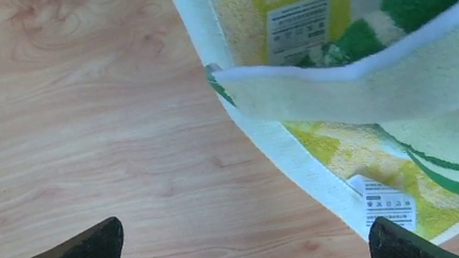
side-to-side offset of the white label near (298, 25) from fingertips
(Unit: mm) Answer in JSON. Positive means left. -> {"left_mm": -26}
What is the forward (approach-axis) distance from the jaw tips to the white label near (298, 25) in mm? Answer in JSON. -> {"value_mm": 112}
